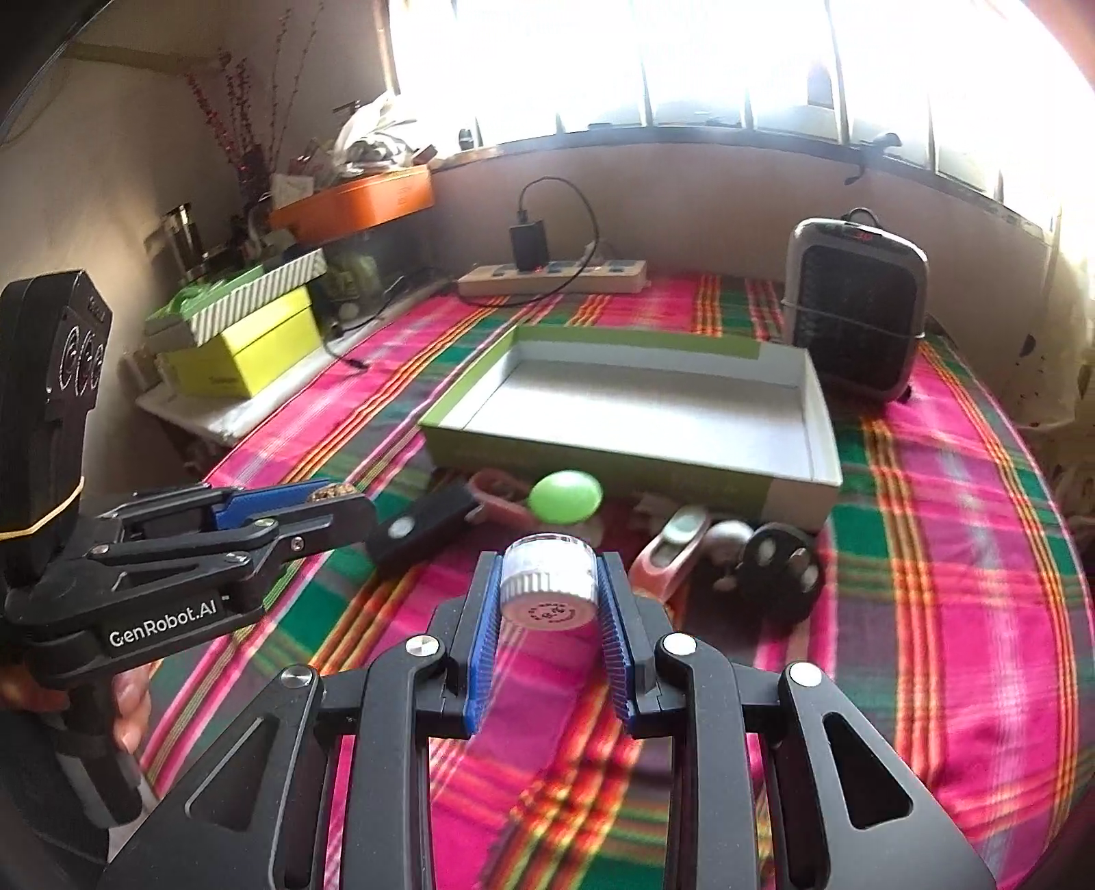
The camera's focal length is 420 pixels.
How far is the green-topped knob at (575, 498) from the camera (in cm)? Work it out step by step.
Actual size ≈ 3.5 cm
Opposite edges: (527, 498), (602, 498)
Apparent size = 602 - 527 = 75 px
Distance from the camera = focal length · actual size / apparent size = 420 · 3.5 / 75 = 19.6 cm
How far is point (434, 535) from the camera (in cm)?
20.7
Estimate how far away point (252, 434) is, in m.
0.36
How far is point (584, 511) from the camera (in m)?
0.19
